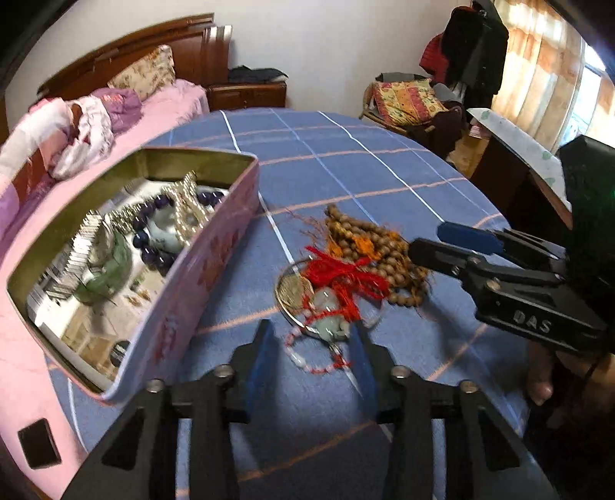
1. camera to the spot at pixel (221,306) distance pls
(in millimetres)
Roughly 145 mm
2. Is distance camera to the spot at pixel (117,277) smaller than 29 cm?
Yes
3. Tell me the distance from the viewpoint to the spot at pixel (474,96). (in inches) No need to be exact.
Roughly 43 in
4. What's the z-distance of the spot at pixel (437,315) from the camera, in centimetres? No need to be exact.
Roughly 16 cm
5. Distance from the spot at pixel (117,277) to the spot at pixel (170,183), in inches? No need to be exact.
Roughly 5 in
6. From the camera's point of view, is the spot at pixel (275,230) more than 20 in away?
No
